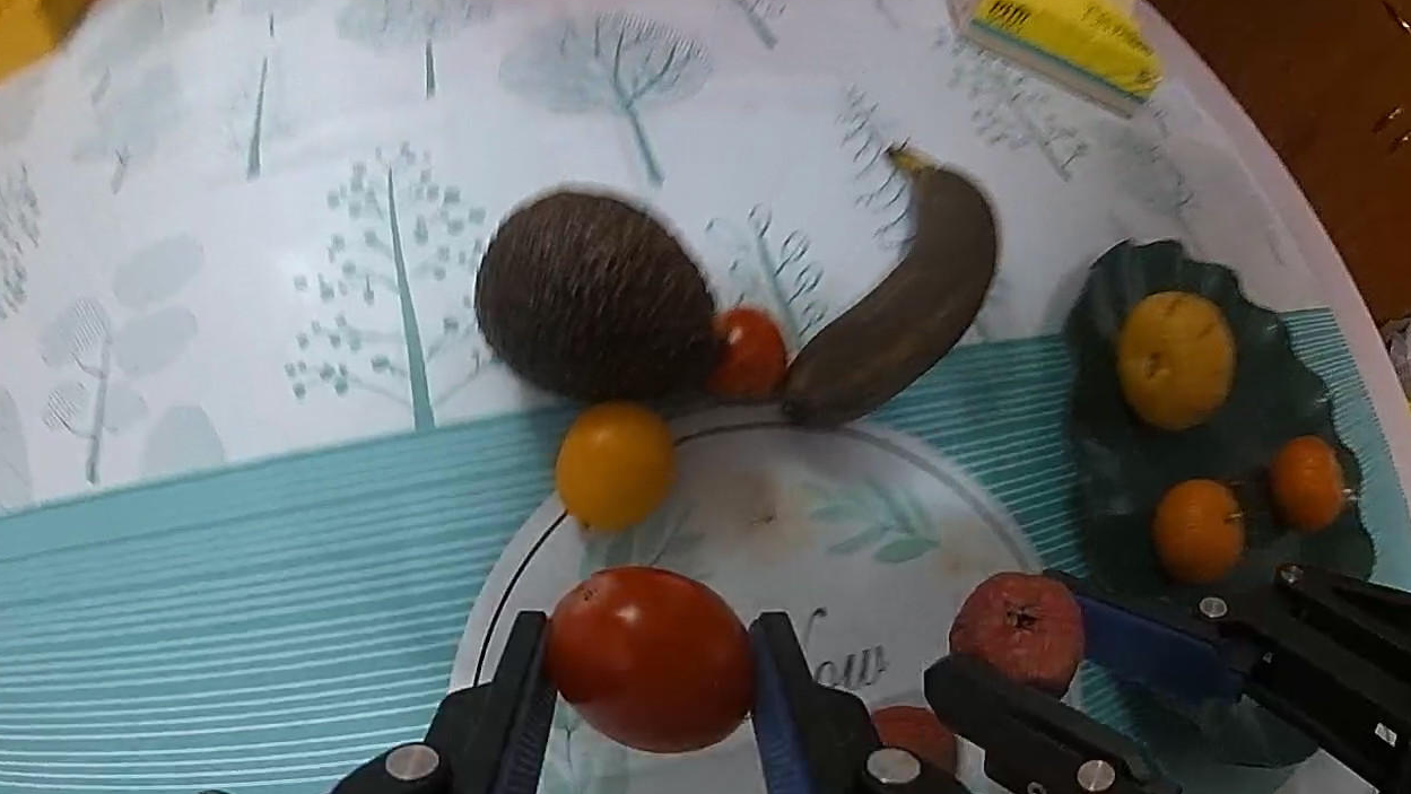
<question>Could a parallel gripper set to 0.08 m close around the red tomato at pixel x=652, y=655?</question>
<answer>Yes.</answer>
